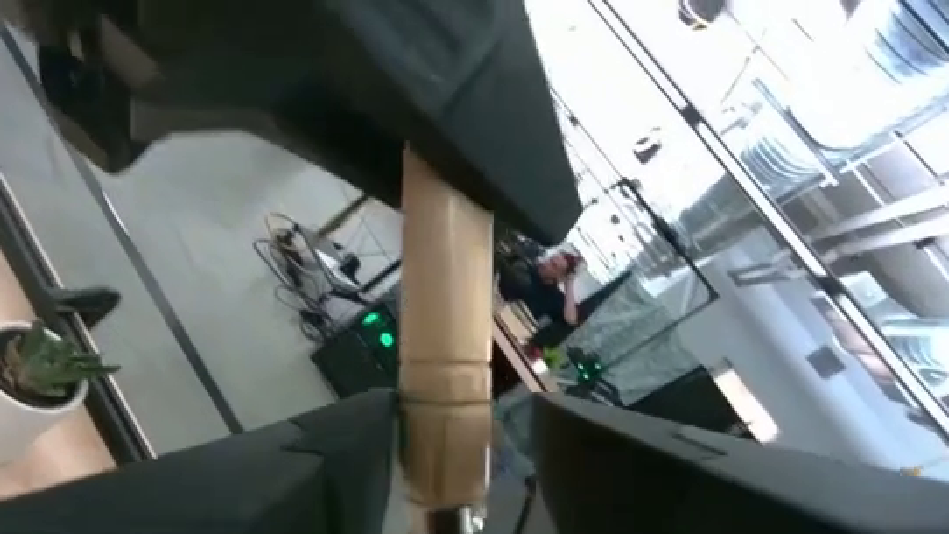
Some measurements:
**What's the physical length of the wooden handle seen at (447, 224)? Answer in mm. Return JSON.**
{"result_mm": 58}

**Confirm or deny: the wooden handle seen at (447, 224) is wider than 30mm. Return JSON.**
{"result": false}

**What's the spatial distance between the green plant seen at (46, 366) and the wooden handle seen at (447, 224)? Answer in mm. Return JSON.**
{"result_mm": 398}

